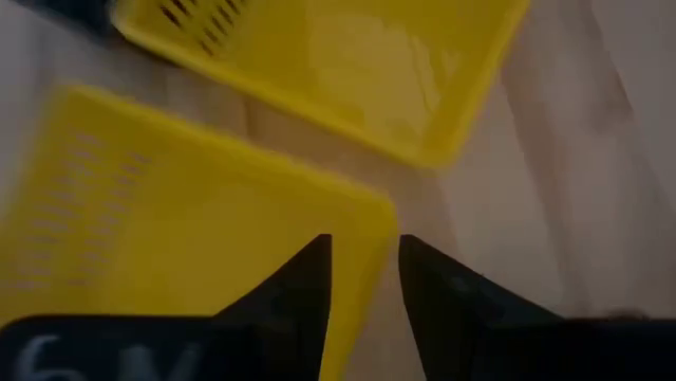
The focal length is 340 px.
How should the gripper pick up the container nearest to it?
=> Close the jaws gently over one thin rim and lift slowly, keeping it level.
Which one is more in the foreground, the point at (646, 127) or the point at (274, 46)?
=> Of the point at (646, 127) and the point at (274, 46), the lower depth value goes to the point at (646, 127).
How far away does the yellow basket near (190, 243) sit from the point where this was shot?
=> The yellow basket near (190, 243) has a depth from the camera of 17.8cm.
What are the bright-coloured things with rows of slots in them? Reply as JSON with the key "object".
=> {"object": "yellow plastic baskets"}
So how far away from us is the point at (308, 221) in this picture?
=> The camera sees the point at (308, 221) at a depth of 17.1cm.
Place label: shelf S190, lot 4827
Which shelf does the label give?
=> Shelf S190
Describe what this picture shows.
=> A dim, blurry view past a dark gripper's two fingers shows two yellow slotted plastic baskets on a pale, wood-like surface.
